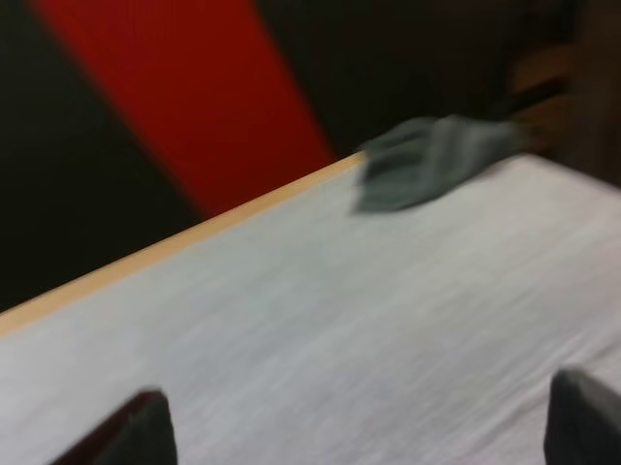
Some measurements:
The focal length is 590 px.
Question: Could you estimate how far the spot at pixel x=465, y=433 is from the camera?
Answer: approximately 49.5 centimeters

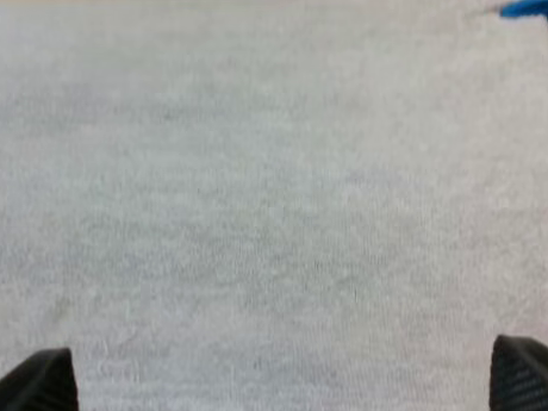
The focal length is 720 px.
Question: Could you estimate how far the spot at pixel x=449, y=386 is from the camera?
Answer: approximately 37.2 centimeters

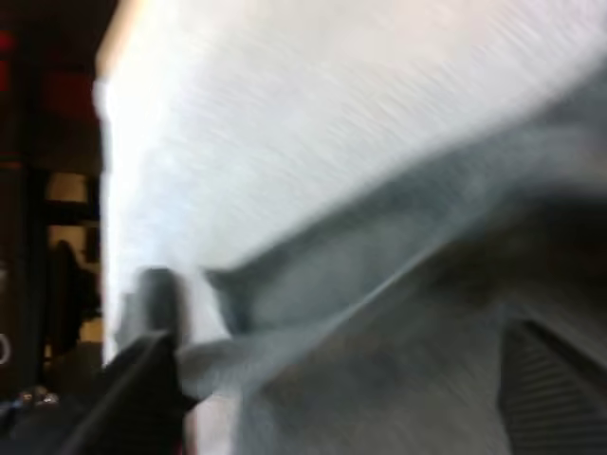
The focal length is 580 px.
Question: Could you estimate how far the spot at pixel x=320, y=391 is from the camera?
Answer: approximately 26.8 centimeters

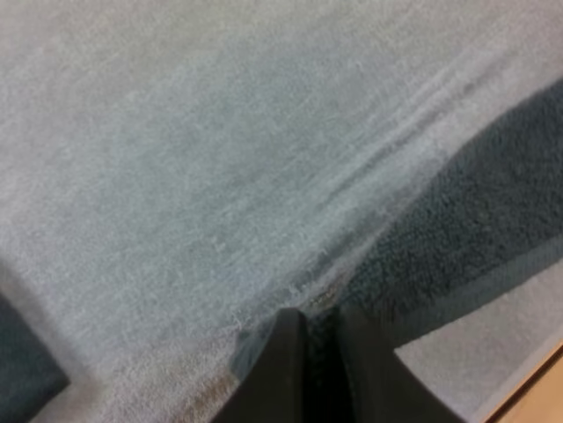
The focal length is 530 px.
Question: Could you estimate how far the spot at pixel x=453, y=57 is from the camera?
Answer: approximately 53.8 centimeters

